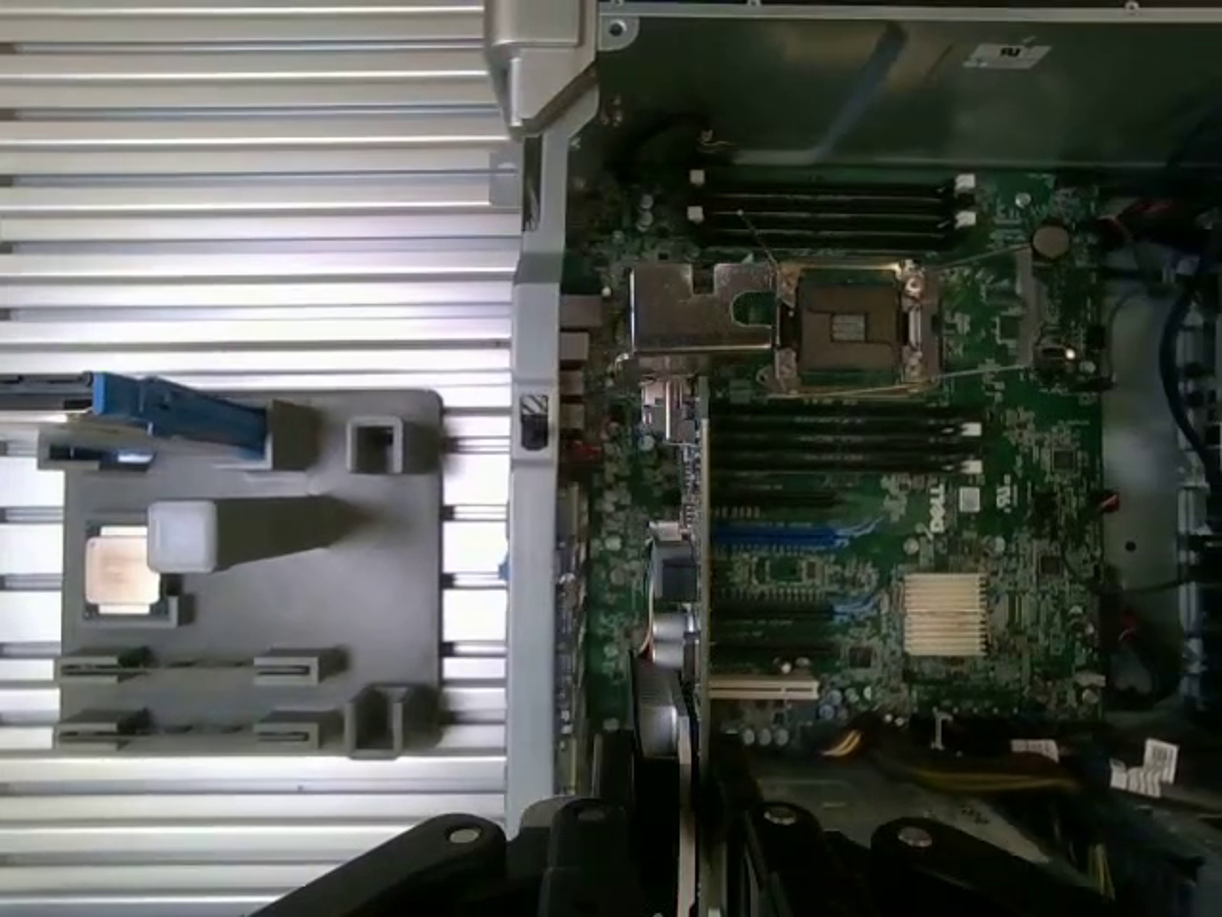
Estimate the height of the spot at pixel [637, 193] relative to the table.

1.9 centimetres

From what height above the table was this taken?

43.4 centimetres

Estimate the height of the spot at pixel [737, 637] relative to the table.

1.7 centimetres

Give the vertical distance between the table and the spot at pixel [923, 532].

1.5 centimetres

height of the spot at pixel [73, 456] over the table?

3.9 centimetres

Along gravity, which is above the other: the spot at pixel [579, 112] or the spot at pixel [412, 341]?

The spot at pixel [579, 112]

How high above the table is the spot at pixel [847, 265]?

1.9 centimetres

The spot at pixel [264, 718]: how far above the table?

2.0 centimetres

